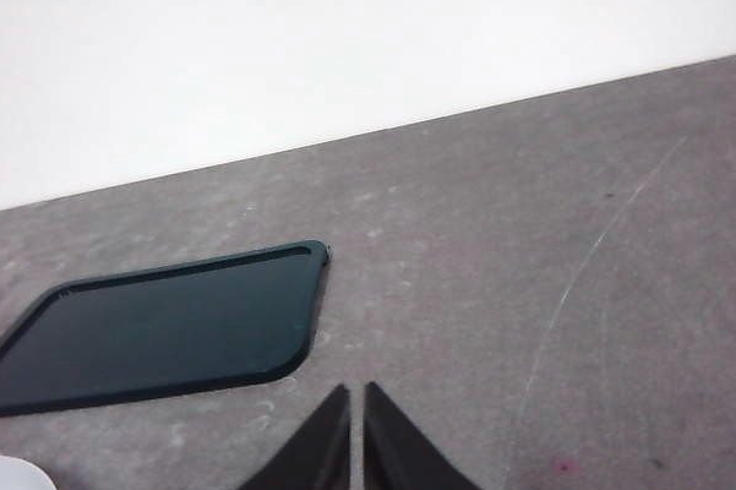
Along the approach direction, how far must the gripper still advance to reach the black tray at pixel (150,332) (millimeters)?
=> ~263mm
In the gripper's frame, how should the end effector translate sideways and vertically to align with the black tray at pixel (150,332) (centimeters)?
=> Left by 15.2cm, down by 12.1cm
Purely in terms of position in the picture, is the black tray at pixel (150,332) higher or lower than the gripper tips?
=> Higher
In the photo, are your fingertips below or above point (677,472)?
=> Above
